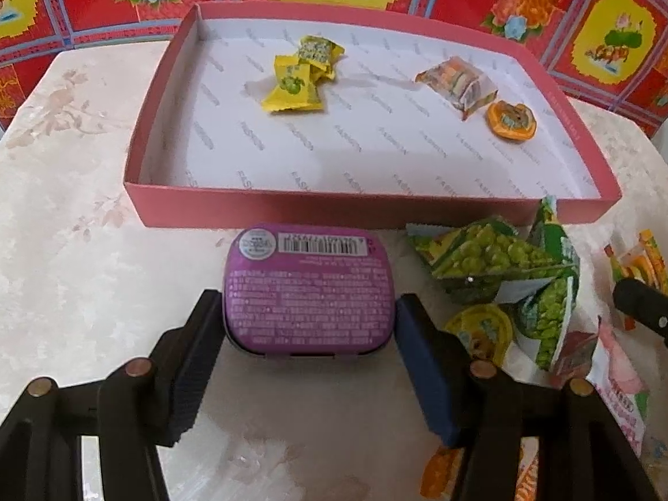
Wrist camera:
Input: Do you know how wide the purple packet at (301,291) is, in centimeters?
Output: 6 centimeters.
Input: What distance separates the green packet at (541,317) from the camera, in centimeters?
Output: 11 centimeters.
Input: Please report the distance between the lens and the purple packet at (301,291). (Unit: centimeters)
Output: 11 centimeters.
